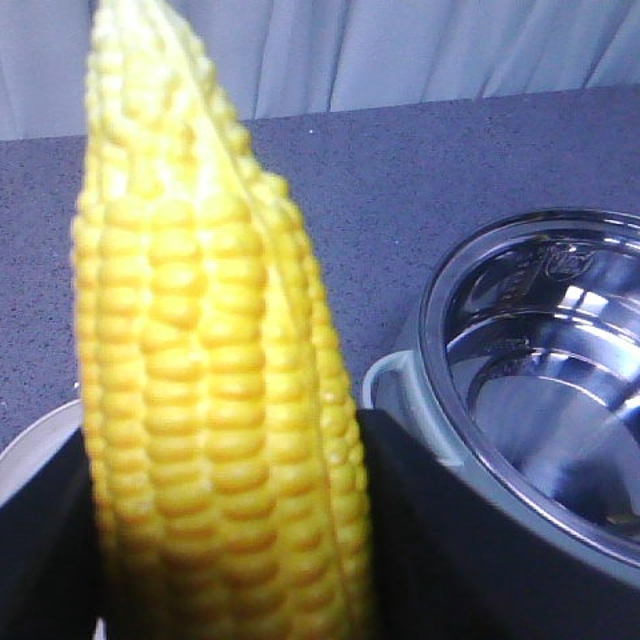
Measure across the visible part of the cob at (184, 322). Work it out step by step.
Actual size ≈ 3.7 cm
Edge pixels: (76, 331), (328, 312)
Size in pixels = √((328 - 76)² + (331 - 312)²) = 253 px
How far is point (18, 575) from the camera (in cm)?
6.7
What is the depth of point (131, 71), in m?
0.090
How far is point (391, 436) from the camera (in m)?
0.098
